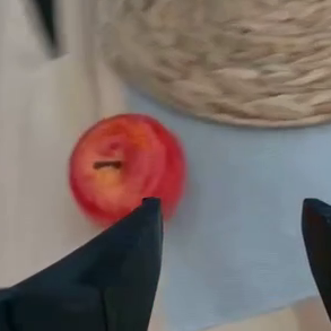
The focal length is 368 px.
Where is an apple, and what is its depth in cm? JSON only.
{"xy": [128, 165], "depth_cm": 23.3}
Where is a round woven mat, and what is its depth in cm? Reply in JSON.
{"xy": [285, 34], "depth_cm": 33.6}
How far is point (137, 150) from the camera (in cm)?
23.6
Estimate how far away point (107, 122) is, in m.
0.249
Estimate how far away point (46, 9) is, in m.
0.166
